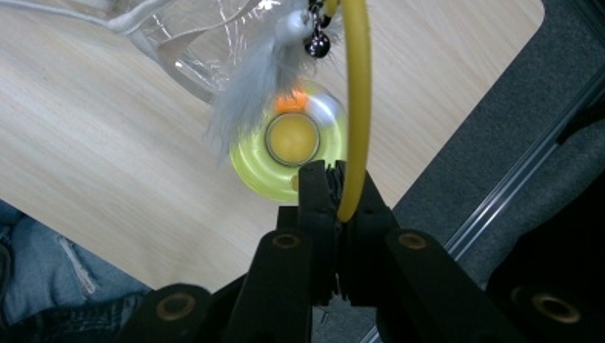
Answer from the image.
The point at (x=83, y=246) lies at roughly 40.3 centimetres from the camera.
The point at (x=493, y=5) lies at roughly 41.7 centimetres from the camera.
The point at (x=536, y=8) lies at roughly 42.5 centimetres from the camera.
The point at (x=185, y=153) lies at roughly 39.8 centimetres from the camera.
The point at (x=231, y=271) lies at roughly 43.6 centimetres from the camera.
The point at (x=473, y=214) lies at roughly 117.7 centimetres from the camera.
